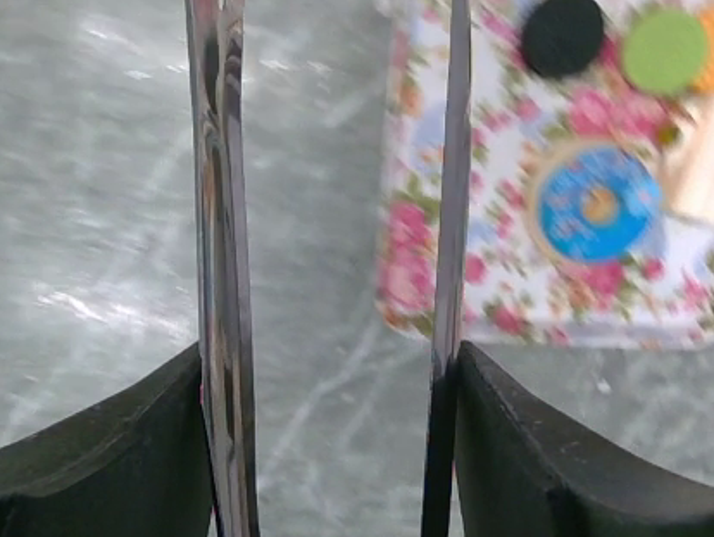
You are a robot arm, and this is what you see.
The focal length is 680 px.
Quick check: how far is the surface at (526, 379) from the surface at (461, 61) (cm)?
18.9
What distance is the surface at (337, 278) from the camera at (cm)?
37.9
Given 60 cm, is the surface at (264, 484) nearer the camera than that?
Yes
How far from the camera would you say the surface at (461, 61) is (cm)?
35.4
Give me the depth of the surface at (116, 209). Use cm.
35.7
